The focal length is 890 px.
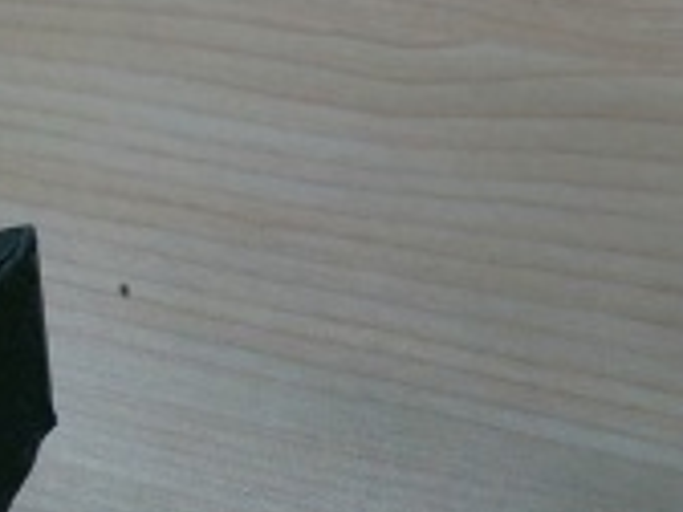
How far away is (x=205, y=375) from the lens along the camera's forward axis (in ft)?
0.47

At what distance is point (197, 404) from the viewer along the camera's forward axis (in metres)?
0.14

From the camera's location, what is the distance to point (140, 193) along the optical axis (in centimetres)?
16.6

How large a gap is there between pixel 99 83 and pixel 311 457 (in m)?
0.10

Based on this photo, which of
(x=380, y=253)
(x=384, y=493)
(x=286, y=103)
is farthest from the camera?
(x=286, y=103)

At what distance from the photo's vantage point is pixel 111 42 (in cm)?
19.0

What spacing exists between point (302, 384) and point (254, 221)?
0.110 feet

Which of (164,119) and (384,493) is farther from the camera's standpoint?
(164,119)

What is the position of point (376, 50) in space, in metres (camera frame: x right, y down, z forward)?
(0.007, -0.042, 0.180)

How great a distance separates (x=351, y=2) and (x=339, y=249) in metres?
0.06

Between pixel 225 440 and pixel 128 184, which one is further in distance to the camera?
pixel 128 184

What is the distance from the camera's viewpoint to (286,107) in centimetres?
17.4

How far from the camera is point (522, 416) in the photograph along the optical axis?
0.14 metres

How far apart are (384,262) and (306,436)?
0.03 metres

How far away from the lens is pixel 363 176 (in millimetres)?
163

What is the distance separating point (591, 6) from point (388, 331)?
0.09 meters

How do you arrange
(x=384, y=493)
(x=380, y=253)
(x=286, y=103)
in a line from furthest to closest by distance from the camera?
(x=286, y=103) → (x=380, y=253) → (x=384, y=493)

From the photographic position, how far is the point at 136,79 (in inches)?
7.21

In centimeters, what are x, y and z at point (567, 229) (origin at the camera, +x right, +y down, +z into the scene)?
(3.9, -0.5, 15.3)

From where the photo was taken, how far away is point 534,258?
0.492ft

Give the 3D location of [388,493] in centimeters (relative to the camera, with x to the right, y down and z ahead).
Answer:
(0.7, 3.5, 13.1)

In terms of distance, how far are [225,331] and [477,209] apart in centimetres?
4.9

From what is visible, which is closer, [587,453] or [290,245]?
[587,453]
